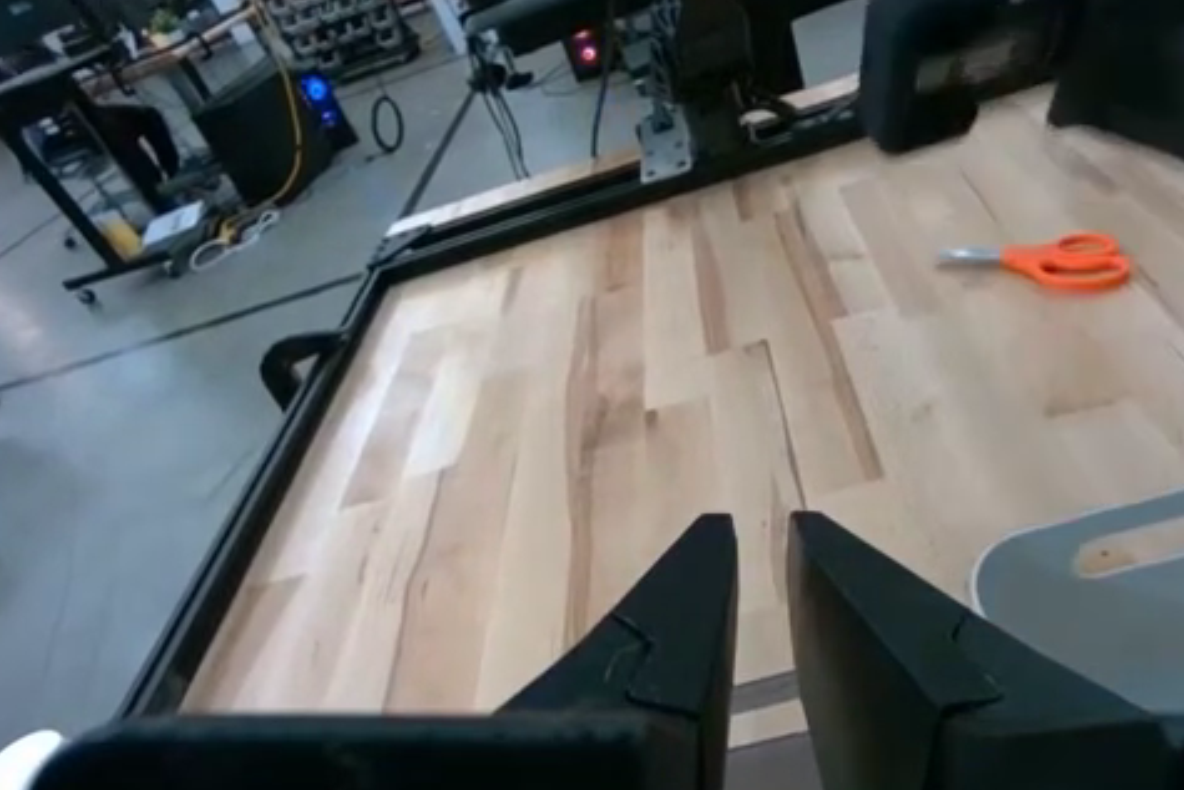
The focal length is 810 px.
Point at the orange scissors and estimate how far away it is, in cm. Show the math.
Pixel: (1075, 265)
Edge pixels: (940, 261), (1127, 261)
Span in pixels = 1127 - 940 = 187 px
Real span ≈ 11.7 cm
Distance = focal length · real span / span in pixels = 810 · 11.7 / 187 = 50.7 cm
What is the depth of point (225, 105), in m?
4.236
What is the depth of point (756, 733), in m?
0.338
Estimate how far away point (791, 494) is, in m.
0.436
